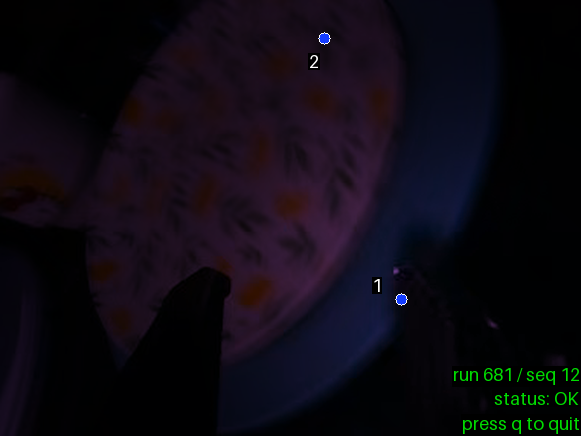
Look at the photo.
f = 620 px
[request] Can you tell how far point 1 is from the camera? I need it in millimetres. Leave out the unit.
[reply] 106
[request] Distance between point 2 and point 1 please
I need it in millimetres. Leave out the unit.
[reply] 159
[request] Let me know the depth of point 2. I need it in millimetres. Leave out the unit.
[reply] 240
